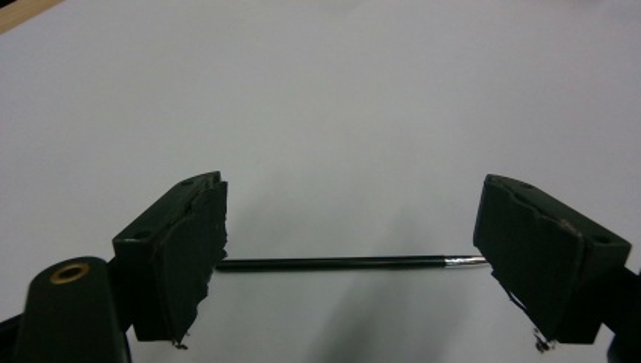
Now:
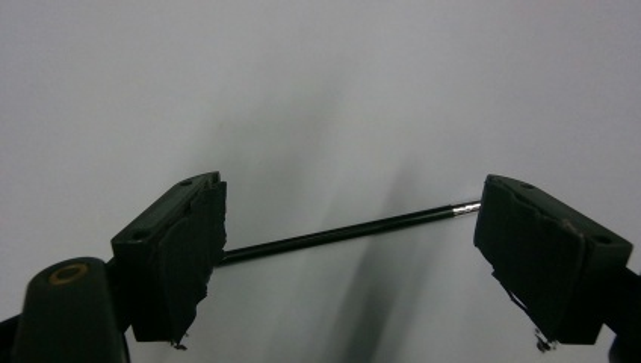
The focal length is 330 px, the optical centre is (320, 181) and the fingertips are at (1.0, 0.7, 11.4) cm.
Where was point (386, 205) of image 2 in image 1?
[383, 244]
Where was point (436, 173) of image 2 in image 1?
[432, 225]
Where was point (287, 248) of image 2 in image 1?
[286, 267]
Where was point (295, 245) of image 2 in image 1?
[294, 265]
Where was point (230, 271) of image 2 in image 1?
[230, 279]
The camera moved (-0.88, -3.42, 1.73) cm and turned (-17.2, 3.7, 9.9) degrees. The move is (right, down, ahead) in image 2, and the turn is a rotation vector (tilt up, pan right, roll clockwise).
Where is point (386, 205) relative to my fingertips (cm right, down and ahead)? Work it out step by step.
Match in image 1: (383, 244)
Lens distortion: small
Without the rotation = (383, 244) rotated by (17.2, -3.7, -9.9) degrees = (362, 135)
Disparity in y = 135 − 205 = -70 px
Pixels from centre = 135 − 181 = -46 px
Depth = (focal length × move down − pixels from centre × move ahead) ÷ disparity = (330 × (-3.42) − (-46) × 1.73) ÷ (-70) = (-1128.6 − (-79.58)) ÷ (-70) = -1049.02 ÷ (-70) = 15.0 cm
Right of the camera = (x − centre x) × depth ÷ focal length = (386 − 320) × 15.0 ÷ 330 = 3.0 cm
Down from the camera = (y − centre y) × depth ÷ focal length = (205 − 181) × 15.0 ÷ 330 = 1.1 cm
From the fingertips = (right, down, depth) − fingertips = (3.0, 1.1, 15.0) − (1.0, 0.7, 11.4) = (2.0, 0.4, 3.6) cm
If I closed now, would that point be between the fingertips? no
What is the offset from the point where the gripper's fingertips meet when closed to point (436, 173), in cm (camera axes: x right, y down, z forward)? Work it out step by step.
Match in image 1: (432, 225)
Lens distortion: small
Without the rotation = (432, 225) rotated by (17.2, -3.7, -9.9) degrees = (407, 108)
Disparity in y = 108 − 173 = -65 px
Pixels from centre = 108 − 181 = -73 px
Depth = (focal length × move down − pixels from centre × move ahead) ÷ disparity = (330 × (-3.42) − (-73) × 1.73) ÷ (-65) = (-1128.6 − (-126.29)) ÷ (-65) = -1002.31 ÷ (-65) = 15.4 cm
Right of the camera = (x − centre x) × depth ÷ focal length = (436 − 320) × 15.4 ÷ 330 = 5.4 cm
Down from the camera = (y − centre y) × depth ÷ focal length = (173 − 181) × 15.4 ÷ 330 = -0.4 cm
From the fingertips = (right, down, depth) − fingertips = (5.4, -0.4, 15.4) − (1.0, 0.7, 11.4) = (4.4, -1.1, 4.0) cm
If I closed now, would that point be between the fingertips? no
